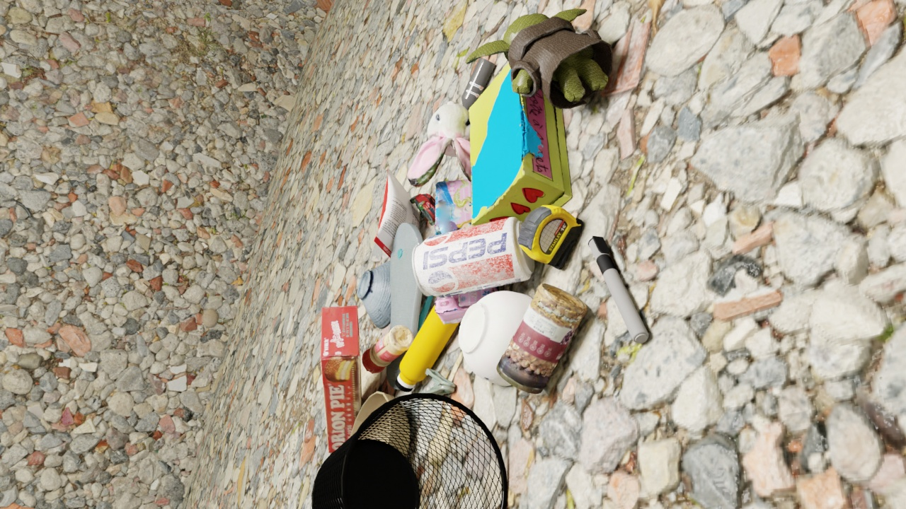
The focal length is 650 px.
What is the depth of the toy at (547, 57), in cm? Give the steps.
Edge pixels: (466, 58), (612, 57)
Real size ≈ 17.7 cm
Size in pixels = √((612 − 466)² + (58 − 57)²) = 146 px
Depth = focal length × real size ÷ size in pixels = 650 × 17.7 ÷ 146 = 78.8 cm
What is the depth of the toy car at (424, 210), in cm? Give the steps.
Edge pixels: (412, 197), (433, 225)
Real size ≈ 6.0 cm
Size in pixels = √((433 − 412)² + (225 − 197)²) = 35 px
Depth = focal length × real size ÷ size in pixels = 650 × 6.0 ÷ 35 = 111.4 cm
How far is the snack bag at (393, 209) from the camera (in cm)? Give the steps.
Edge pixels: (401, 184), (387, 255)
Real size ≈ 12.5 cm
Size in pixels = √((401 − 387)² + (255 − 184)²) = 72 px
Depth = focal length × real size ÷ size in pixels = 650 × 12.5 ÷ 72 = 112.8 cm
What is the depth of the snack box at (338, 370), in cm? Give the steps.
Edge pixels: (336, 306), (340, 445)
Real size ≈ 22.6 cm
Size in pixels = √((340 − 336)² + (445 − 306)²) = 139 px
Depth = focal length × real size ÷ size in pixels = 650 × 22.6 ÷ 139 = 105.7 cm
